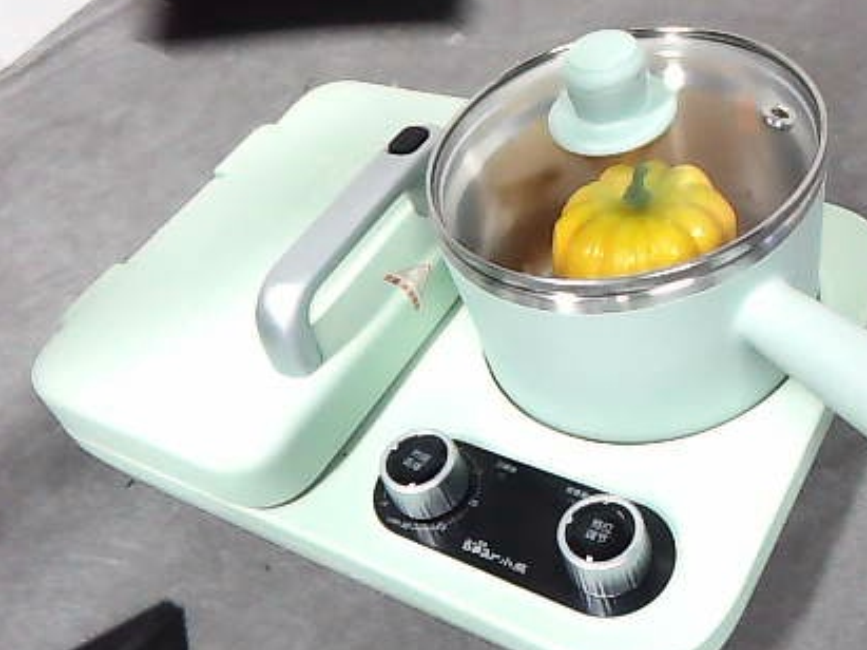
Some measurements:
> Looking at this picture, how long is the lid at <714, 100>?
around 0.153 meters
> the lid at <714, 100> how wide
around 0.098 meters
